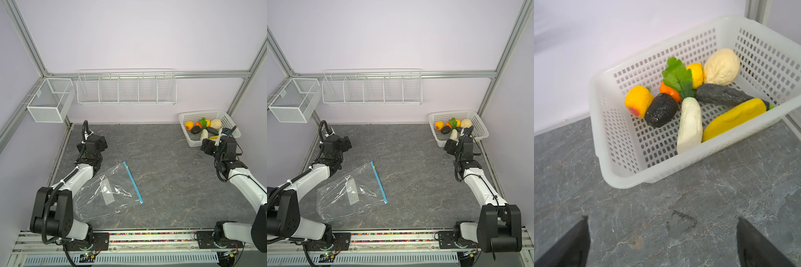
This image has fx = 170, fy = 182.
### Between the food seen at (678, 99) and the white perforated basket seen at (628, 149), which sits closer to the tool tip?
a: the food b: the white perforated basket
b

